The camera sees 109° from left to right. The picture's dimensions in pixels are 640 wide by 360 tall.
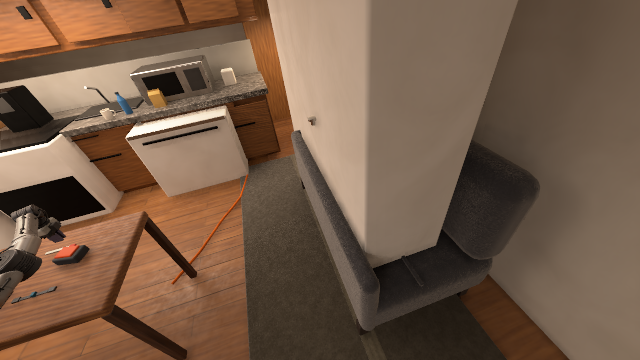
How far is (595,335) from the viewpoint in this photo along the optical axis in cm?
113.7

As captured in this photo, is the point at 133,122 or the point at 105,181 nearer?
the point at 133,122

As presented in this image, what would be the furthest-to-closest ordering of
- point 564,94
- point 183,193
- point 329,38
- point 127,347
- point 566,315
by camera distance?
point 183,193 → point 127,347 → point 566,315 → point 564,94 → point 329,38

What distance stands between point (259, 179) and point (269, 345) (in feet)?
5.897

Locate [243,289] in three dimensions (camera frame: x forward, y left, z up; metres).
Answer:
(1.830, 0.603, -0.863)

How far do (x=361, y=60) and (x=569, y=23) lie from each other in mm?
959

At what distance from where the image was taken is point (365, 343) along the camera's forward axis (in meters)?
1.435

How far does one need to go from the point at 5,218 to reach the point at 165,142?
1834 mm

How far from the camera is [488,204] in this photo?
1.022 metres

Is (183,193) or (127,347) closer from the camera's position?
(127,347)

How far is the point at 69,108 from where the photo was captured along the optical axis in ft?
9.525

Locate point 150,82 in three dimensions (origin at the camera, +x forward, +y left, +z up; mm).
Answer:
(2496, 1824, 1049)

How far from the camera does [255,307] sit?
1.684 m

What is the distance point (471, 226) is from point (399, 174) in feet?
1.821

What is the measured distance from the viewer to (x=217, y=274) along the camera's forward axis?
1958 millimetres

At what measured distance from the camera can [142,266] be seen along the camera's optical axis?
2.110 metres

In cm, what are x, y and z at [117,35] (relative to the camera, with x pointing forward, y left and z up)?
(246.7, 215.3, 153.7)

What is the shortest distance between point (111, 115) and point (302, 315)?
2750 mm

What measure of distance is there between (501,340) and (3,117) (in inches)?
184.40

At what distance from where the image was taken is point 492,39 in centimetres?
69.4

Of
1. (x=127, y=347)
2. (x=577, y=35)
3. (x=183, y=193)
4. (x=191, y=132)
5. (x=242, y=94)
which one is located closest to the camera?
(x=577, y=35)

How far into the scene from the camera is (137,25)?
8.084 ft
